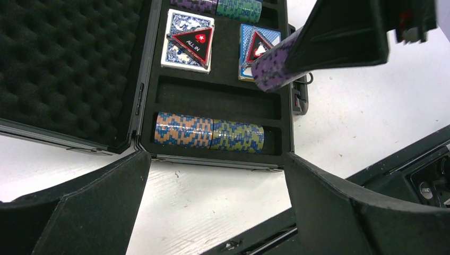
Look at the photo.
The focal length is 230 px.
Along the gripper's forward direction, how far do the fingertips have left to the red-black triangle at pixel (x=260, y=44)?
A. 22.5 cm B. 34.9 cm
A

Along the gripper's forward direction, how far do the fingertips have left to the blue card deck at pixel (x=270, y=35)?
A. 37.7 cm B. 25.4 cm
B

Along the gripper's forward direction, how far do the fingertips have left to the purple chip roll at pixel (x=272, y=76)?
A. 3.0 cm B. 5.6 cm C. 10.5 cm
C

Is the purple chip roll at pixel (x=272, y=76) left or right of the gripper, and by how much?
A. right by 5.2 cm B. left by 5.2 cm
A

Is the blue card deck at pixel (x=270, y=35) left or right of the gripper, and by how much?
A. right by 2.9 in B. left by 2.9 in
A

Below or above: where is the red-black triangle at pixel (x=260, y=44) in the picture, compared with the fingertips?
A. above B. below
A

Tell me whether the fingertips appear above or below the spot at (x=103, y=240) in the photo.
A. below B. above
B

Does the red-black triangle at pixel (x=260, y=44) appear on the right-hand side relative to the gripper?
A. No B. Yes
B

